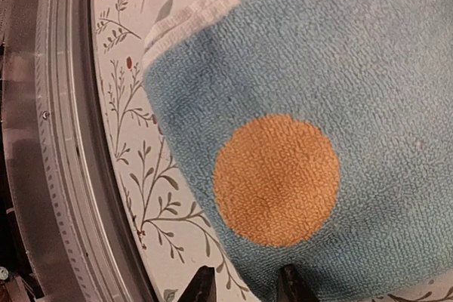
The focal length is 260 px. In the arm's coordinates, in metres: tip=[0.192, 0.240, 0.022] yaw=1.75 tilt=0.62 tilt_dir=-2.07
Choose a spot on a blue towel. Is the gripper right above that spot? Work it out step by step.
Blue towel: pixel (314, 91)
Where the gripper would land: (246, 276)
Gap right in the picture ≈ 0.025 m
Gap up in the picture ≈ 0.070 m
Picture right, in the arm's axes = (cos(yaw), sin(yaw)) = (cos(1.75), sin(1.75)) = (-0.178, 0.984)
Picture up, in the arm's axes = (-sin(yaw), cos(yaw)) = (-0.984, -0.178)
Move = gap right × picture right + gap up × picture up = 0.025 × (-0.178, 0.984) + 0.070 × (-0.984, -0.178) = (-0.073, 0.012) m
New position = tip + move = (0.192, 0.240) + (-0.073, 0.012) = (0.119, 0.252) m
Length of the move = √((-0.073)² + 0.012²) = 0.074 m
Lined up (within 0.02 m)? 0.074 ≥ 0.02, so no
